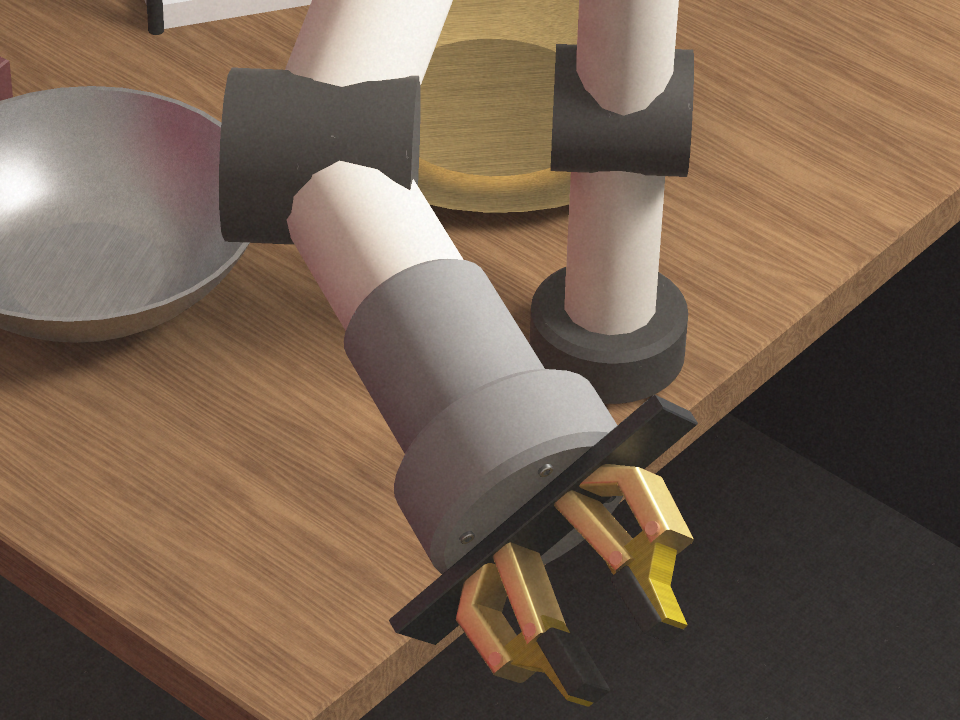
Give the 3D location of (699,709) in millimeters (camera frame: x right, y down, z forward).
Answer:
(161, 256, 2422)

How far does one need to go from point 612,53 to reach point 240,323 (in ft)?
0.914

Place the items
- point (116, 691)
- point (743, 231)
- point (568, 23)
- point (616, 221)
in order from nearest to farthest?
point (616, 221)
point (743, 231)
point (568, 23)
point (116, 691)

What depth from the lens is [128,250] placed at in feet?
5.610

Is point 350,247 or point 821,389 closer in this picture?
point 350,247

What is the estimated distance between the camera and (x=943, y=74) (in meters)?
1.840

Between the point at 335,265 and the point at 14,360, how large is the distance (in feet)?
1.926

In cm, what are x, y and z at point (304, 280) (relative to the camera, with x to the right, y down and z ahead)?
(-9.0, -4.1, 170.1)

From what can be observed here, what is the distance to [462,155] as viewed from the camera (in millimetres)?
1773

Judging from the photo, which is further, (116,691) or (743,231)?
(116,691)

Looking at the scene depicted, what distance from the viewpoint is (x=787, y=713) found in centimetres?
242.1

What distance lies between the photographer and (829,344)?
2.530m

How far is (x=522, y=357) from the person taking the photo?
1.066 m

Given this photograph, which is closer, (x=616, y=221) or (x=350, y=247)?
(x=350, y=247)

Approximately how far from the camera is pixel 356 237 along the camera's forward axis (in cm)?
109.3

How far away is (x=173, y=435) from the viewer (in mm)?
1615

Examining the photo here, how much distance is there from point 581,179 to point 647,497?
0.555 m

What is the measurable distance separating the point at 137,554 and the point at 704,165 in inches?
16.09

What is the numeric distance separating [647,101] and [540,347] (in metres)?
0.163

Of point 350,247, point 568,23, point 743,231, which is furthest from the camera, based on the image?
point 568,23

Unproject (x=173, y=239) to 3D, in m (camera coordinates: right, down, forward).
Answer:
(-0.159, -0.062, 1.714)

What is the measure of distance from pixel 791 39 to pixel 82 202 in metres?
0.416

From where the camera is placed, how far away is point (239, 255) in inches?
64.32
